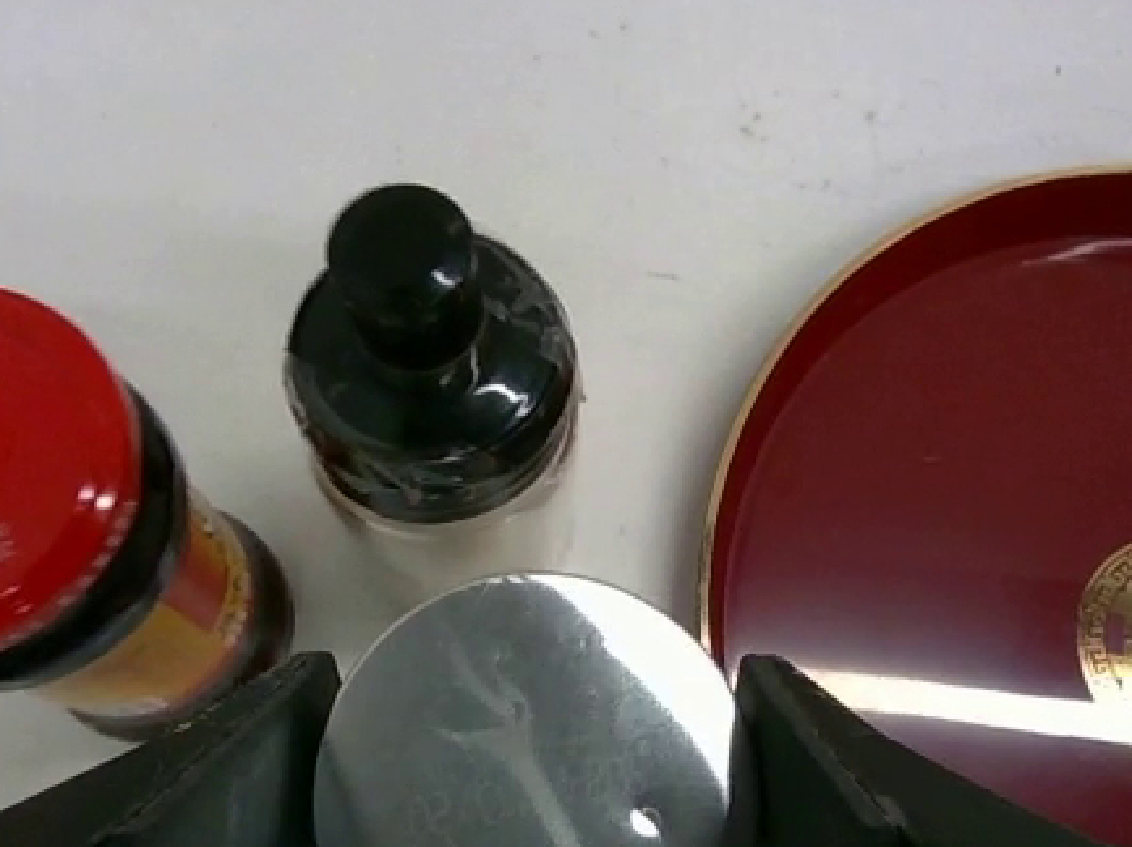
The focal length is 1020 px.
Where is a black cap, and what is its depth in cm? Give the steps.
Pixel: (398, 249)
Edges: (396, 184), (410, 366)
Span in pixels = √((410 - 396)² + (366 - 184)²) = 183 px
Real span ≈ 3.0 cm
Depth = focal length · real span / span in pixels = 1020 · 3.0 / 183 = 16.7 cm
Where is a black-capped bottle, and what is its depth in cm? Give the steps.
Pixel: (435, 388)
Edges: (296, 417), (573, 351)
Span in pixels = √((573 - 296)² + (417 - 351)²) = 285 px
Real span ≈ 5.6 cm
Depth = focal length · real span / span in pixels = 1020 · 5.6 / 285 = 20.0 cm
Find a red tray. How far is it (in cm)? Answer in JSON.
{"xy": [1067, 498], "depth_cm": 31.0}
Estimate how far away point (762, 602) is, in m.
0.297
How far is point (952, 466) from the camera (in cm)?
31.1
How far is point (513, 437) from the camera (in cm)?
19.6
